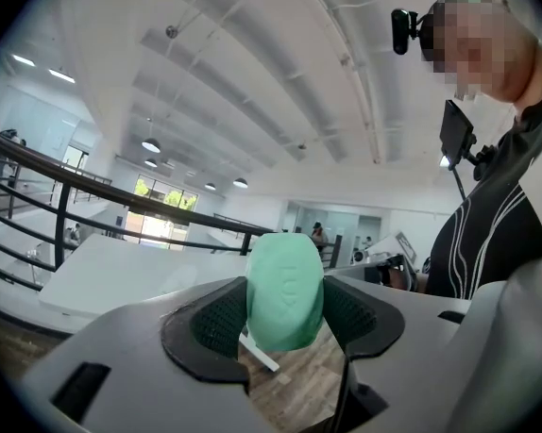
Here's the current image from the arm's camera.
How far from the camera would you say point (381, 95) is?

approx. 167 cm

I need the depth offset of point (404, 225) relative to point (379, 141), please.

approx. 42 cm

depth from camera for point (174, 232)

approx. 738 cm

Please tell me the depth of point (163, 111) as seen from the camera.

approx. 358 cm

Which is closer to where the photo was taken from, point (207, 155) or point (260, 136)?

point (260, 136)

